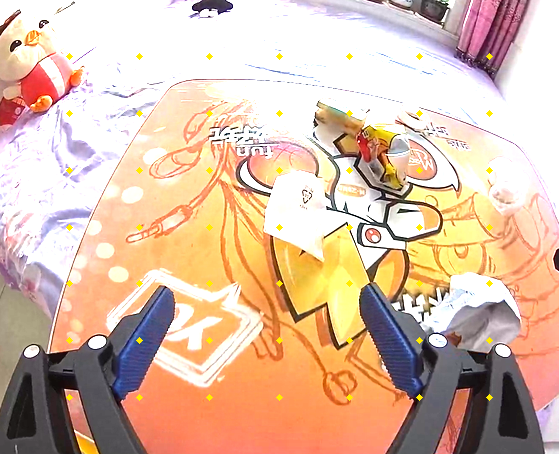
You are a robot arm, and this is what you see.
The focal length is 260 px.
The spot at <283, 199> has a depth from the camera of 17cm.
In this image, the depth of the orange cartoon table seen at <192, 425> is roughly 11cm.
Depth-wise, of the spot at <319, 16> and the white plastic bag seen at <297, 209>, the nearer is the white plastic bag seen at <297, 209>.
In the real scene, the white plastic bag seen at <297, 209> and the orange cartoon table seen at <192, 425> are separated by 15cm, point to point.
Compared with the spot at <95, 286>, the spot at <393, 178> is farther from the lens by 4cm.
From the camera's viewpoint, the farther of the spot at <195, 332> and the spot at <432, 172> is the spot at <432, 172>.
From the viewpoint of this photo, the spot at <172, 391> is 12cm away.
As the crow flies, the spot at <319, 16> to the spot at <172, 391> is 161cm.
